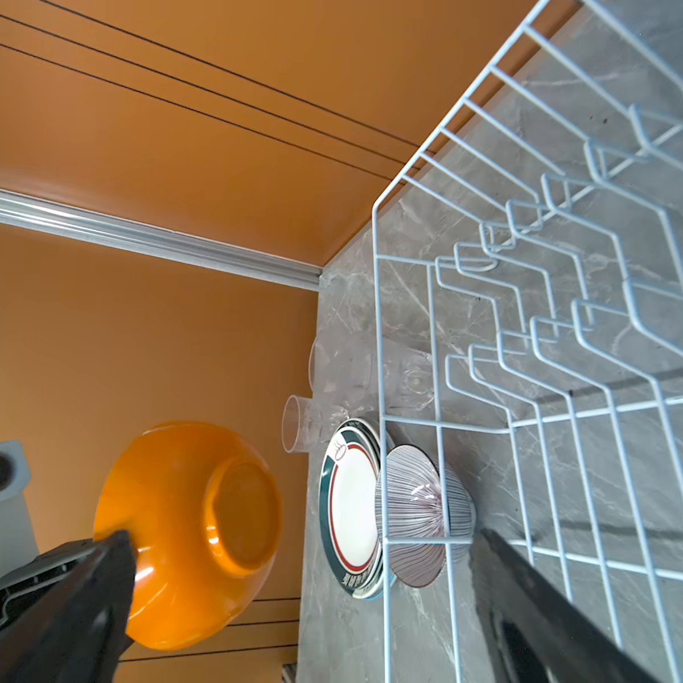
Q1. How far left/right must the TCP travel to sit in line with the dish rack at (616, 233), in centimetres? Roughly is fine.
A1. 23 to the right

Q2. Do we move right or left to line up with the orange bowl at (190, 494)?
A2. left

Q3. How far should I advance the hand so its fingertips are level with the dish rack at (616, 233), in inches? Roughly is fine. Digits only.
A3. 8

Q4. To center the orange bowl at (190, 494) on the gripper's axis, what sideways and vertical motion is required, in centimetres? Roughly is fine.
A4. 5 to the left; 7 down

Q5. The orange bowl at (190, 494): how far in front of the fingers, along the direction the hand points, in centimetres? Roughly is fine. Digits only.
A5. 8

